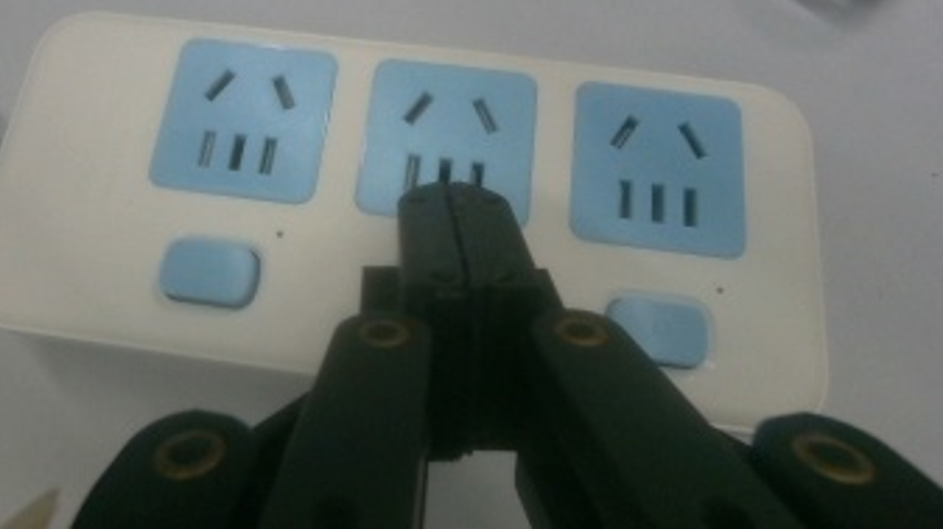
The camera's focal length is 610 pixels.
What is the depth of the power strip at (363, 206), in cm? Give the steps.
Real size ≈ 16.4 cm
Edge pixels: (1, 159), (817, 267)
Apparent size = √((817 - 1)² + (267 - 159)²) = 823 px
Depth = focal length × real size / apparent size = 610 × 16.4 / 823 = 12.2 cm
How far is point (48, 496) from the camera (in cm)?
13.2
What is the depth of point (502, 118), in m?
0.125
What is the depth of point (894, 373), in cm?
13.9
